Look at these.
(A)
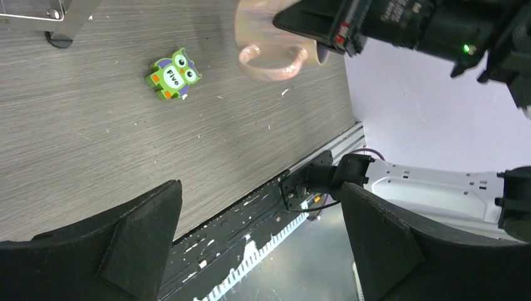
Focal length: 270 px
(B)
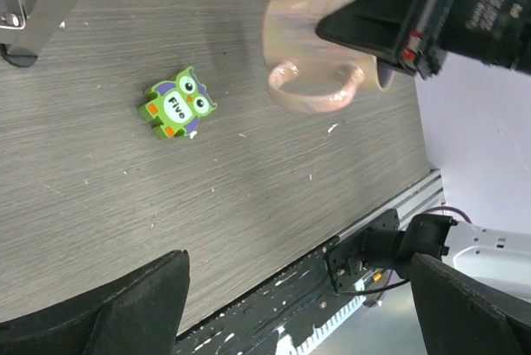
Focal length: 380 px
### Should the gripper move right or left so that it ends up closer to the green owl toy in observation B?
left

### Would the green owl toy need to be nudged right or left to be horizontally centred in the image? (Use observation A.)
right

